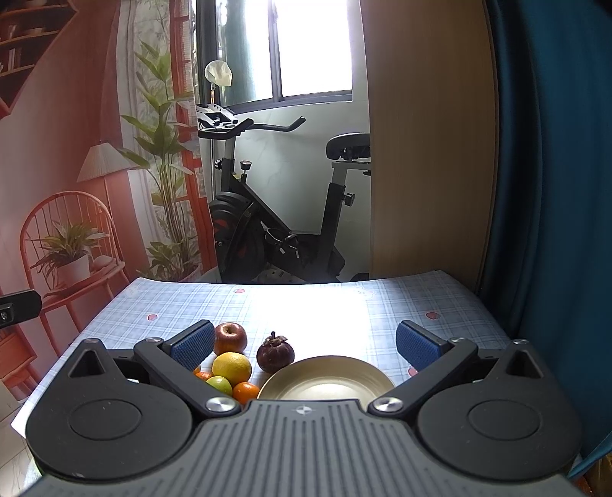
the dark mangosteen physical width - 0.057 m
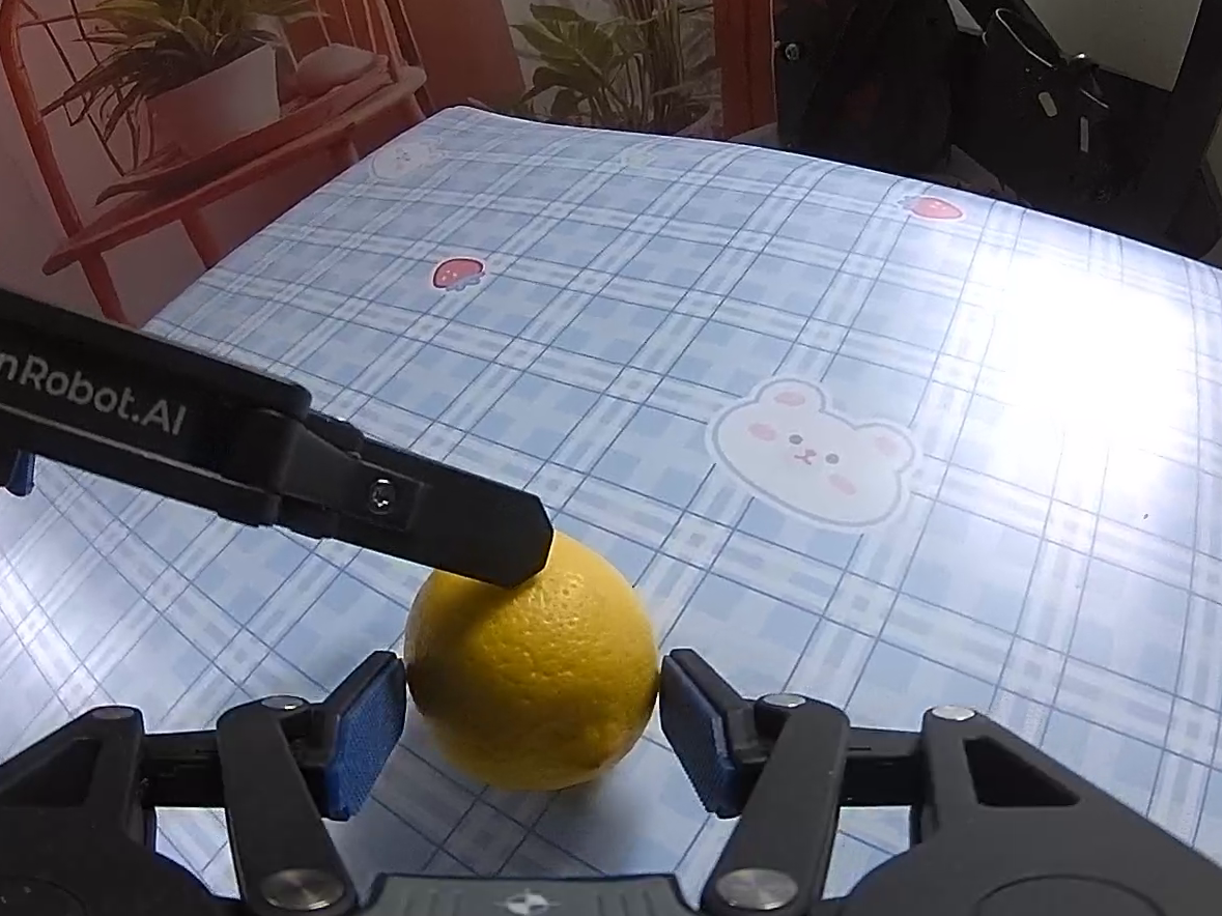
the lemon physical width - 0.044 m
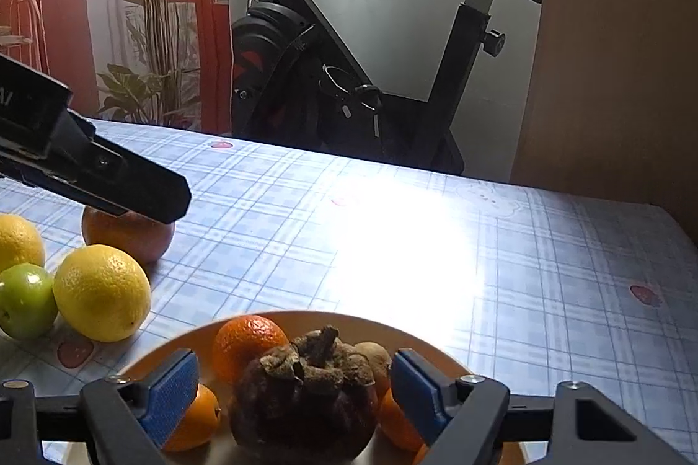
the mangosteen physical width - 0.055 m
